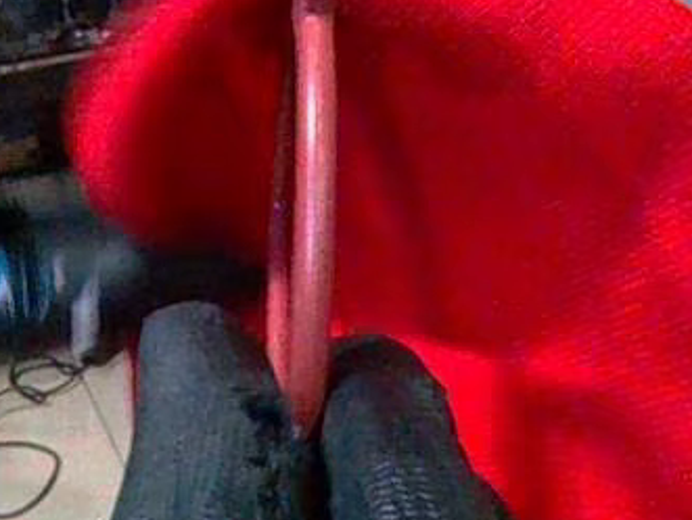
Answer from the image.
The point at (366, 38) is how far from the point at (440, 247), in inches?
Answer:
1.3 inches
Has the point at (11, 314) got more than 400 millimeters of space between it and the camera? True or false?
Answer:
false
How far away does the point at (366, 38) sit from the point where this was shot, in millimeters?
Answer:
98 millimeters
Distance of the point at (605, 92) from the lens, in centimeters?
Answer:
9.4 centimeters
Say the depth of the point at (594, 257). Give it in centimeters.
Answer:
10.2 centimeters
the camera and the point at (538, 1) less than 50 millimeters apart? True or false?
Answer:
false
